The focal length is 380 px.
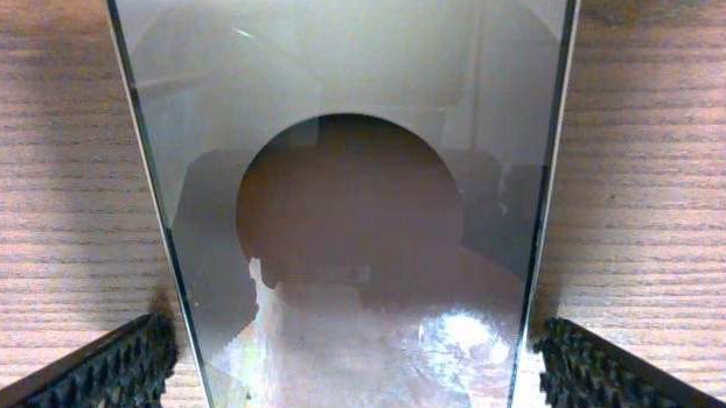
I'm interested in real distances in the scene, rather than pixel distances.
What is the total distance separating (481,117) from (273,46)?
1.63 inches

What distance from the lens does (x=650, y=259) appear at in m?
0.089

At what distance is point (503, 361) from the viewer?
0.095 meters

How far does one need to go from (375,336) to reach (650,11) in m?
0.087

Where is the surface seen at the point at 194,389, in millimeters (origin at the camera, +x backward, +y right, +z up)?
(-104, -47, -51)

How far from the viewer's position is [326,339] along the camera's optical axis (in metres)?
0.092

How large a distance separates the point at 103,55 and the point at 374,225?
63 mm

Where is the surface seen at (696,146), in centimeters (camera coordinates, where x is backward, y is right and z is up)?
(-7.9, 7.1, 1.2)

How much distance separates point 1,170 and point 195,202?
0.043 meters

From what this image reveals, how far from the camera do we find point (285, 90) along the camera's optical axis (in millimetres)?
72

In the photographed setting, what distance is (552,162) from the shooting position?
0.079 meters

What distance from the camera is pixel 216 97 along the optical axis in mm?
72

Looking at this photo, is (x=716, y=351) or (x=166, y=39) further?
(x=716, y=351)

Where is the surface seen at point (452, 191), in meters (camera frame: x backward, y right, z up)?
(-0.079, 0.019, 0.003)

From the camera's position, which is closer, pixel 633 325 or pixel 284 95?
pixel 284 95

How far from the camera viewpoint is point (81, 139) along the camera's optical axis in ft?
0.258

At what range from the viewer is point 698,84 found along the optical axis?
75 mm

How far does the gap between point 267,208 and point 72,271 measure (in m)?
0.053

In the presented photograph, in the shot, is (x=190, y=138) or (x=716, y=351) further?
(x=716, y=351)

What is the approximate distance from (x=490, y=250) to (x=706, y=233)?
0.170 feet

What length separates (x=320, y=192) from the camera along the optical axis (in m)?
0.079
